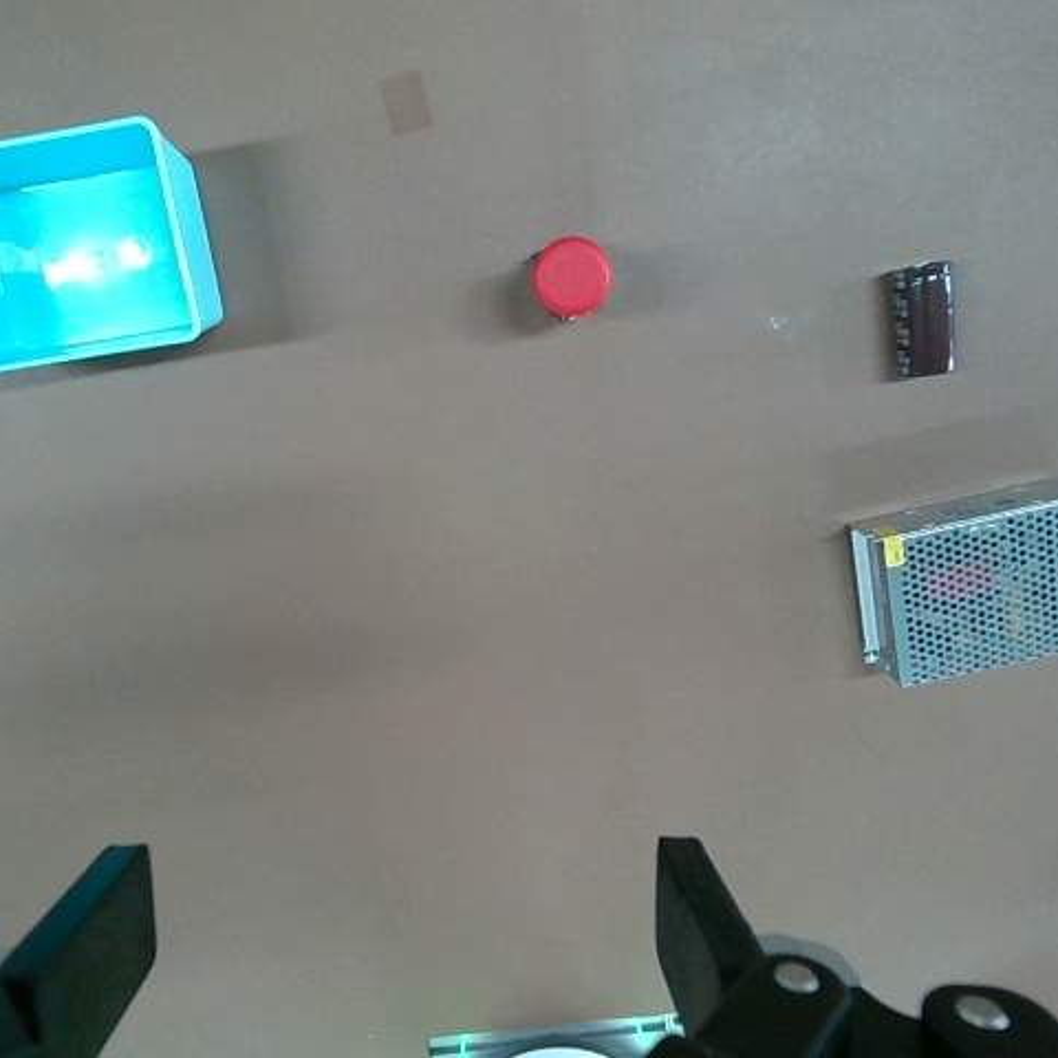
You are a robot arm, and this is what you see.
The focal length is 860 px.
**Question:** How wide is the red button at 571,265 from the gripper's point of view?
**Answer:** 3.8 centimetres.

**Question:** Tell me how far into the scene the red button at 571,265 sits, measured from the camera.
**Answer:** 42.4 centimetres.

